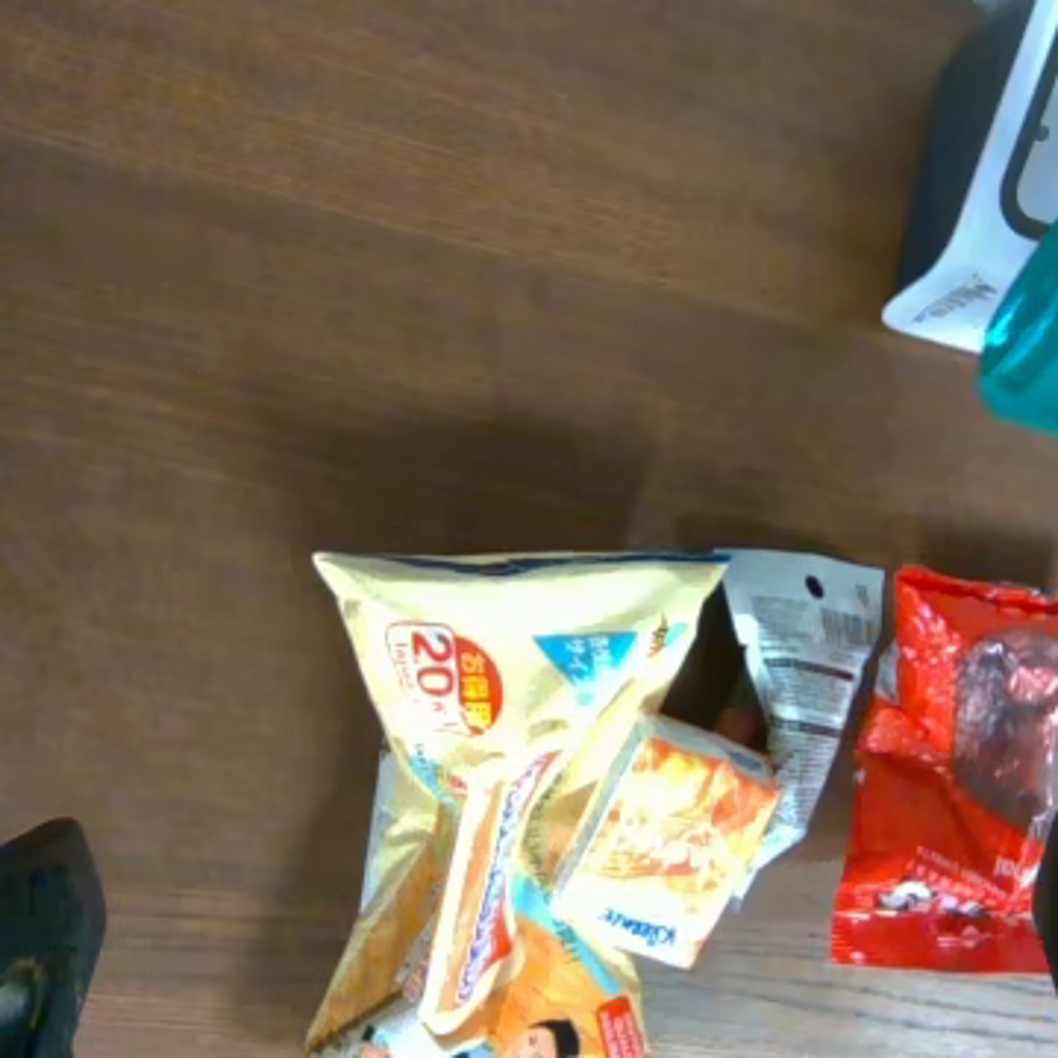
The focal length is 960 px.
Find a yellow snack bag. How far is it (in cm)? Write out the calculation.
Location: (662, 862)
Edge pixels: (617, 945), (721, 737)
Span in the image = √((721 − 617)² + (945 − 737)²) = 233 px
True span ≈ 8.0 cm
Depth = focal length × true span ÷ span in the image = 960 × 8.0 ÷ 233 = 33.0 cm
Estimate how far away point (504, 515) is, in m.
0.354
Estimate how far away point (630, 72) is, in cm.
36.5
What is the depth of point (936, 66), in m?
0.392
